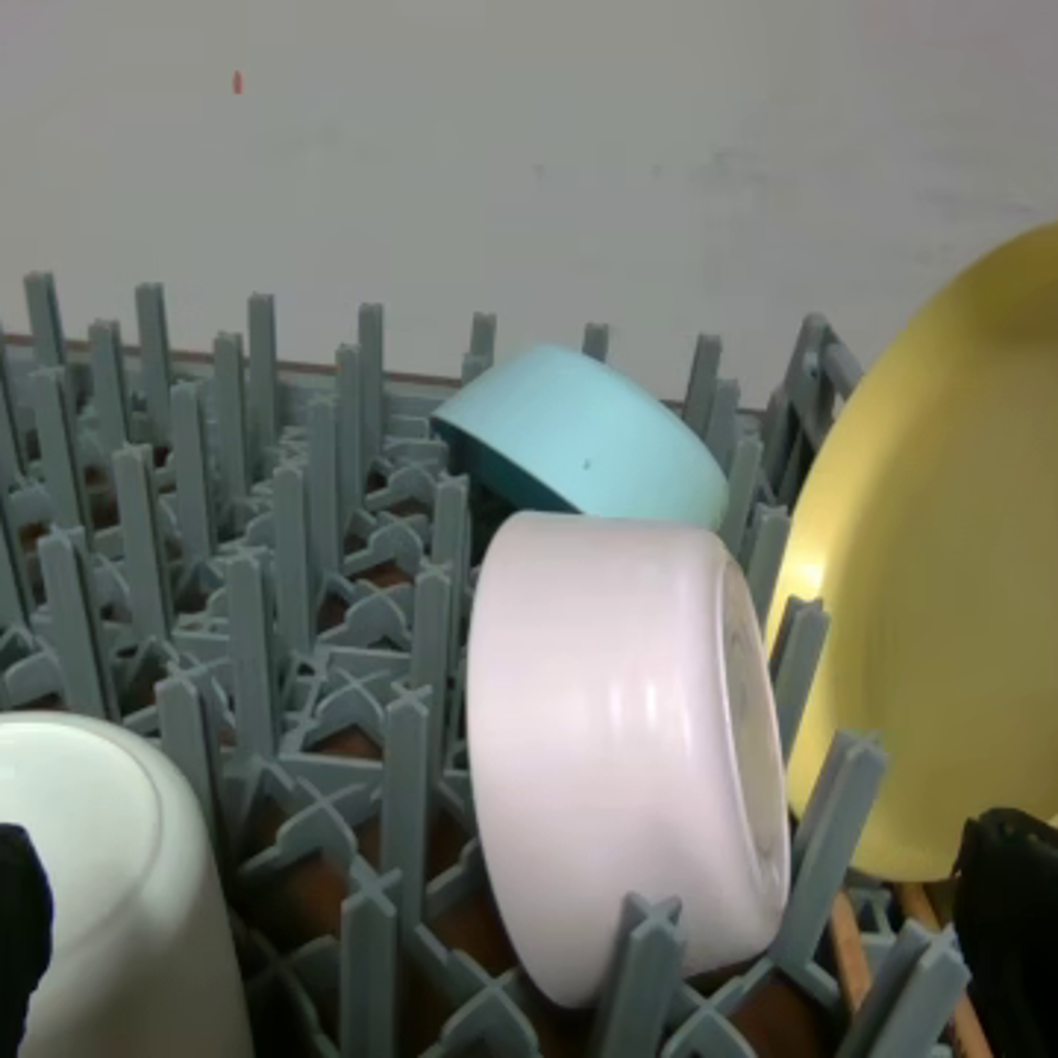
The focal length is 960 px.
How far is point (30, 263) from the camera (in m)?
0.595
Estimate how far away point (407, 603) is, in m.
0.376
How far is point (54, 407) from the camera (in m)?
0.362
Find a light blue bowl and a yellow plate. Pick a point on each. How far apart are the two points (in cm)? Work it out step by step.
Light blue bowl: at (565, 439), depth ≈ 30.8 cm
Yellow plate: at (1044, 512), depth ≈ 25.9 cm
Gap in the image plane ≈ 12.9 cm
Depth gap = 30.8 − 25.9 = 4.9 cm
Total distance = √(gap in the image plane² + depth gap²) = √(12.9² + 4.9²) = 13.8 cm
